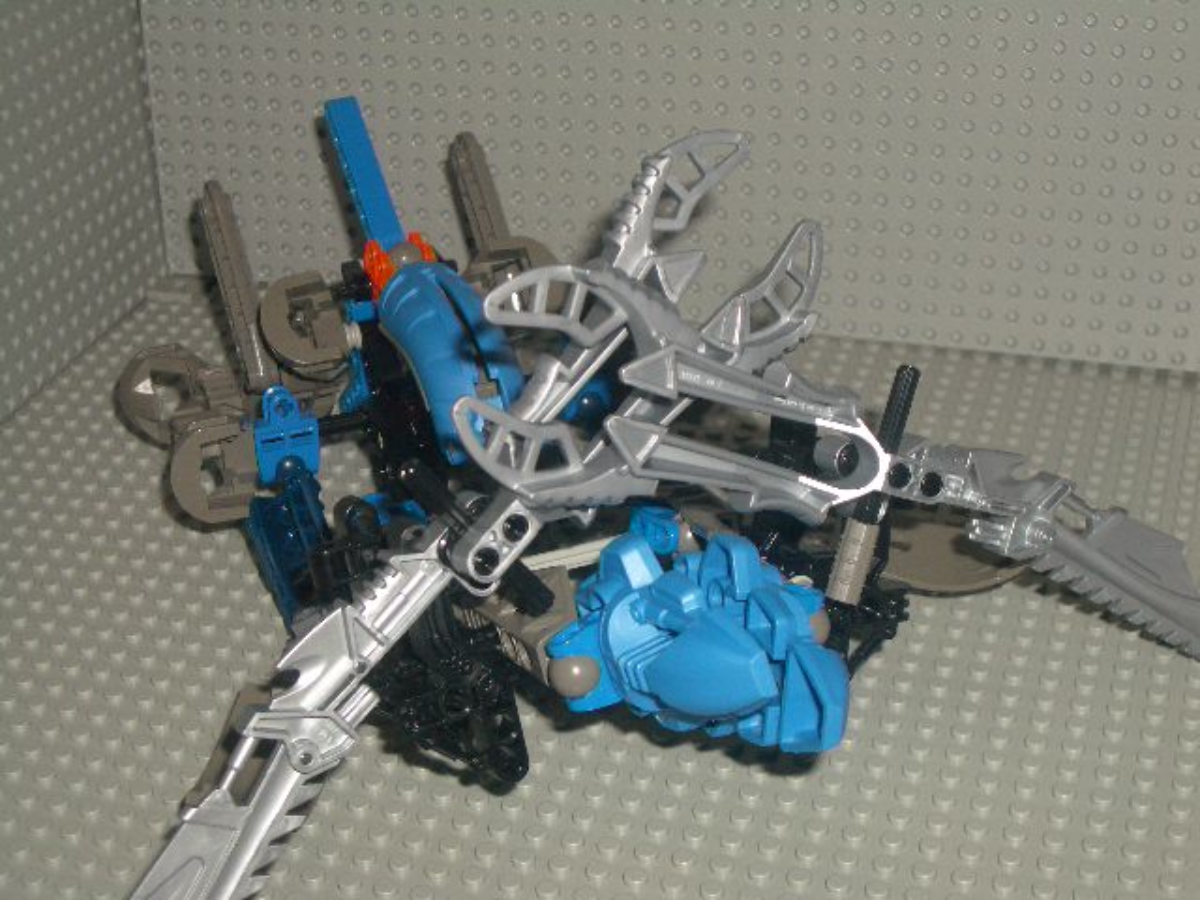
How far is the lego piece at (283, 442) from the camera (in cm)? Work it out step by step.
Endpoints: (265, 390), (275, 483)
Physical size ≈ 2.4 cm
Apparent size = √((275 − 265)² + (483 − 390)²) = 94 px
Focal length ≈ 2150 px
Distance from the camera = focal length × physical size / apparent size = 2150 × 2.4 / 94 = 54.9 cm
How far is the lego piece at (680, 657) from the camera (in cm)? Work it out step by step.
Endpoints: (548, 646), (848, 706)
Physical size ≈ 6.3 cm
Apparent size = √((848 − 548)² + (706 − 646)²) = 306 px
Distance from the camera = focal length × physical size / apparent size = 2150 × 6.3 / 306 = 44.3 cm
